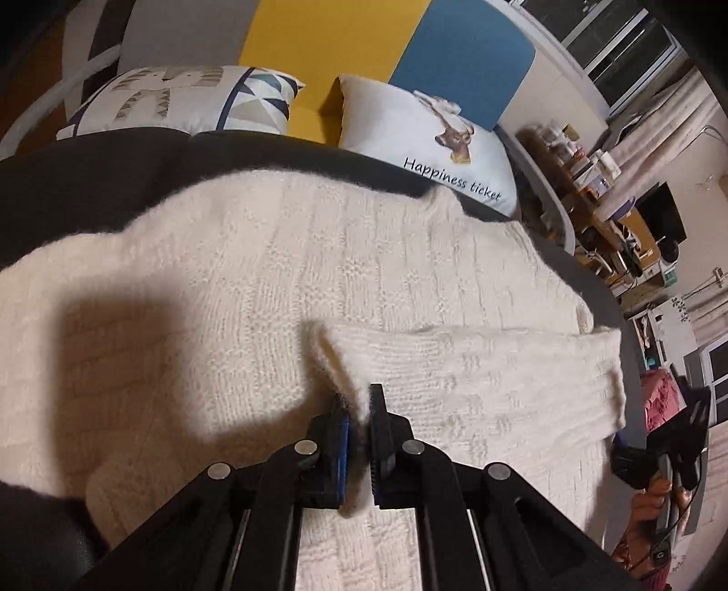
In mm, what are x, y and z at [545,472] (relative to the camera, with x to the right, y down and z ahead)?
(134, 111, 144)

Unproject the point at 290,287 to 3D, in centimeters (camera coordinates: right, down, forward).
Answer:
(-3.2, -1.4, 13.1)

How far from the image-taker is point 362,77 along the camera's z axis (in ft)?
1.68

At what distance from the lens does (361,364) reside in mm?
117

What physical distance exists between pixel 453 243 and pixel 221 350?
167mm

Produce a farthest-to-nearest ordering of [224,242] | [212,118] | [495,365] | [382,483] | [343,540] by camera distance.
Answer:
[212,118], [495,365], [224,242], [343,540], [382,483]

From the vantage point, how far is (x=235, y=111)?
34.2 centimetres

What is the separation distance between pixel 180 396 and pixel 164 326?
3.1cm

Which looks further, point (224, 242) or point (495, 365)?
point (495, 365)

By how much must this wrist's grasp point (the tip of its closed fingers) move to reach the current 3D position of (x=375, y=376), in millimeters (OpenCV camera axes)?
(8, -9, -12)

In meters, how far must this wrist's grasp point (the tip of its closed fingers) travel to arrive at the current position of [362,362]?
0.02

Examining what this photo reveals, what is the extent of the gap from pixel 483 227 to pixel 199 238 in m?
0.22

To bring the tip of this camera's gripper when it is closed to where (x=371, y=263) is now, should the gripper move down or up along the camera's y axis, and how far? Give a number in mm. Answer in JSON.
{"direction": "up", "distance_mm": 65}

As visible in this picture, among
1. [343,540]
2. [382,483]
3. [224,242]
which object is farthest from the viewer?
[224,242]

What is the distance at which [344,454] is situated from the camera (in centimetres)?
7.5

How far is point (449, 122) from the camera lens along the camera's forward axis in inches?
20.52

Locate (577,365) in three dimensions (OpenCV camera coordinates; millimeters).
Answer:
(209, 46, 203)

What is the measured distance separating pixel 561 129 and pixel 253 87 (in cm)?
127.3

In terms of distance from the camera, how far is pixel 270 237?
132 millimetres

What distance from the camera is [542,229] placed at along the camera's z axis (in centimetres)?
98.0

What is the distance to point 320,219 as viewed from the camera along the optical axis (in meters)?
0.15

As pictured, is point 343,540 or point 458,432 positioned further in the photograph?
point 458,432

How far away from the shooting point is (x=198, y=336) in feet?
0.34

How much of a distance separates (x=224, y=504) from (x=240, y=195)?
13.8 centimetres

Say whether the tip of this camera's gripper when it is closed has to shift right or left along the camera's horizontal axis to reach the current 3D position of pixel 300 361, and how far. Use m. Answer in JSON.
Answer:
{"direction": "left", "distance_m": 0.025}

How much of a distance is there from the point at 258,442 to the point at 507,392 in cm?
14.3

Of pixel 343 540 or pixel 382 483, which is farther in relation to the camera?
pixel 343 540
